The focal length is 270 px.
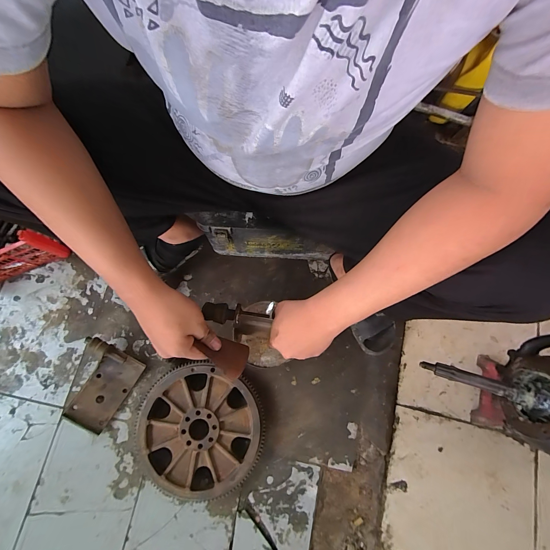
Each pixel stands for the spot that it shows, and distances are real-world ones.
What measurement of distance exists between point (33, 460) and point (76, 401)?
6.15 inches

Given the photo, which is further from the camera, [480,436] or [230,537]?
[480,436]

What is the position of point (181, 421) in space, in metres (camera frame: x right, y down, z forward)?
(-0.231, 0.362, 0.658)

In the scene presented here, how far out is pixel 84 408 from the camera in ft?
2.192

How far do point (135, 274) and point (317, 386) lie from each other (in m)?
0.579

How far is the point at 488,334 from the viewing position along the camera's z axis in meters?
0.777

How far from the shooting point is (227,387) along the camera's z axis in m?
0.684

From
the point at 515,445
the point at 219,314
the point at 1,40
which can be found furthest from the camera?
the point at 515,445

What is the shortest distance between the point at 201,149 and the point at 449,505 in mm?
971

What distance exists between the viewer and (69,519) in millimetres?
620

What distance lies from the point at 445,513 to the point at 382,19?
0.964m

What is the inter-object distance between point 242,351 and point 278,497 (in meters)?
0.485

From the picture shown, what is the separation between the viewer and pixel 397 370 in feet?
2.462

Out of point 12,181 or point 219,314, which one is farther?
point 219,314

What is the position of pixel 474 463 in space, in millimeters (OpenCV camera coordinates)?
(517, 489, 692)

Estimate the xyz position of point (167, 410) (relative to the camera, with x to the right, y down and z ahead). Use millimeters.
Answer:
(-269, 339, 667)

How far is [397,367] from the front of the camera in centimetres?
75.3

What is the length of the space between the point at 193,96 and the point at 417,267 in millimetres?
285

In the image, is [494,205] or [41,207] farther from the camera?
[41,207]

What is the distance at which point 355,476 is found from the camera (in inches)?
26.71

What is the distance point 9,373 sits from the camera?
692 mm

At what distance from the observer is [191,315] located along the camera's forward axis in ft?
1.135

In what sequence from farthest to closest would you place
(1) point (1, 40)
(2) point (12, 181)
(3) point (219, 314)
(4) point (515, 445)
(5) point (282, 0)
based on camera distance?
(4) point (515, 445) → (3) point (219, 314) → (2) point (12, 181) → (1) point (1, 40) → (5) point (282, 0)
